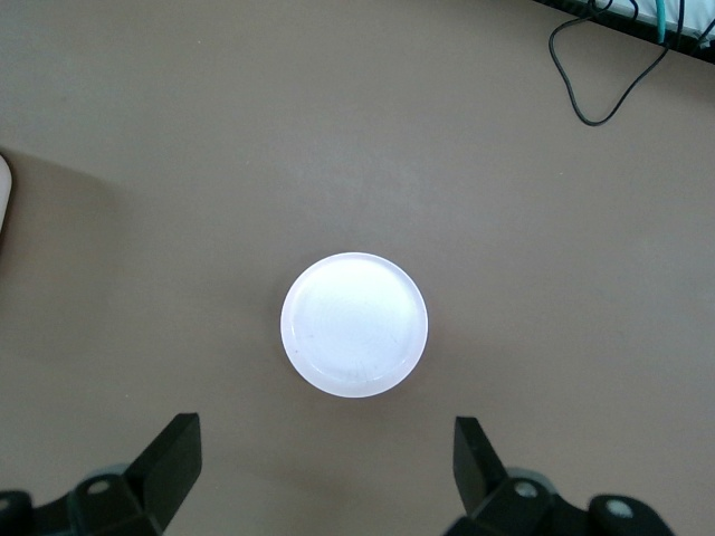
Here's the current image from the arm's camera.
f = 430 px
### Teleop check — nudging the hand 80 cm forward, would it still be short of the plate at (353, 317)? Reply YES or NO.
NO

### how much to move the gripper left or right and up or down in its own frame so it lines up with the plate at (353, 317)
right: 0.6 cm and down: 4.8 cm

